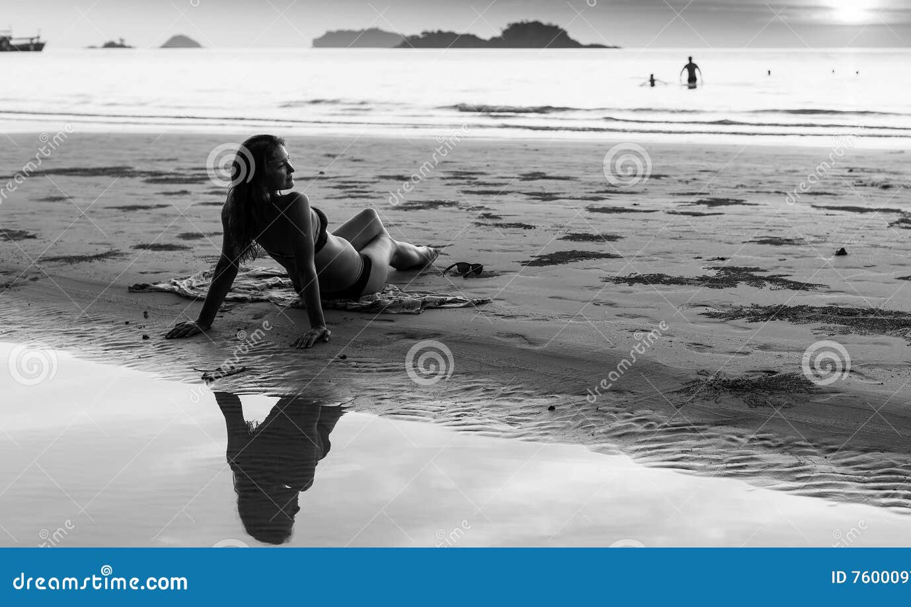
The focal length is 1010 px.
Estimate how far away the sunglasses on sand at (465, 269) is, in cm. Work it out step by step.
Edge pixels: (444, 268), (483, 271)
Physical size ~ 31.0 cm
Apparent size = sqrt((483 - 444)**2 + (271 - 268)**2) = 39 px
Depth = focal length * physical size / apparent size = 1010 * 31.0 / 39 = 802.8 cm
